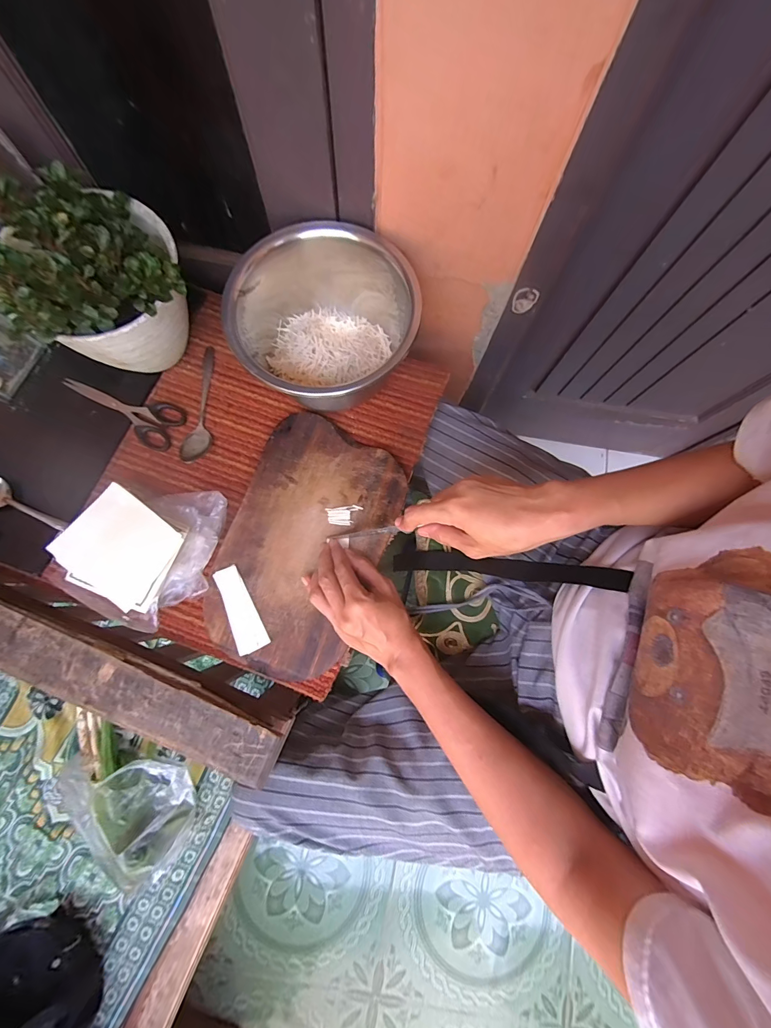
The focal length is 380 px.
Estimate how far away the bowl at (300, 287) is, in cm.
47.5
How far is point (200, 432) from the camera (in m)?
0.49
